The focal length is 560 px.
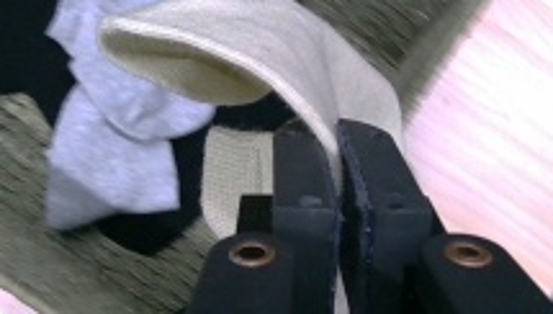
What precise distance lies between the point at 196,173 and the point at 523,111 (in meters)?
0.222

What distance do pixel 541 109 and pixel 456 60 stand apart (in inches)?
2.64

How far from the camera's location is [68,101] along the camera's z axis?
0.333 metres

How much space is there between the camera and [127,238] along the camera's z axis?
344mm

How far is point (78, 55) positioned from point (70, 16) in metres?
0.025

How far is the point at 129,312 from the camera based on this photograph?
0.310 meters

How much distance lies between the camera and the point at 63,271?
296 mm

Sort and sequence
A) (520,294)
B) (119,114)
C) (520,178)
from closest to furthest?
(520,294) < (119,114) < (520,178)

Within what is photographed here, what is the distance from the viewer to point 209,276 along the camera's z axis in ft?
0.226

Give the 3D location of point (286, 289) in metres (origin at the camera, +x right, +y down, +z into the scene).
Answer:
(0.001, 0.016, 0.067)

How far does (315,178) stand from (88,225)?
28.7 centimetres

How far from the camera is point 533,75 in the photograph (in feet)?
1.244

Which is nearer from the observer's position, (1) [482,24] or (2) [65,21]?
(2) [65,21]

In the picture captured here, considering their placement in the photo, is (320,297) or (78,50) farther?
(78,50)

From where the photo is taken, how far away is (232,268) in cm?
7.1

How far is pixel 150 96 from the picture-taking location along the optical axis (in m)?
0.332

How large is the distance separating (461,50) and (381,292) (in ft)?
1.076

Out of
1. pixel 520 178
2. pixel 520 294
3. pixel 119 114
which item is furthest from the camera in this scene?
pixel 520 178

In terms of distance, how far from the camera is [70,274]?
0.303 metres

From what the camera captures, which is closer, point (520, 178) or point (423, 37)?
point (423, 37)

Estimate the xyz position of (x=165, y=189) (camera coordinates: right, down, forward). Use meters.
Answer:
(-0.067, 0.019, 0.340)

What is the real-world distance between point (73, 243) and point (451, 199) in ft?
0.793

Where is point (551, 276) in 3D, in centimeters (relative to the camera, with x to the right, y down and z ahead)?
(18.2, 7.9, 37.1)
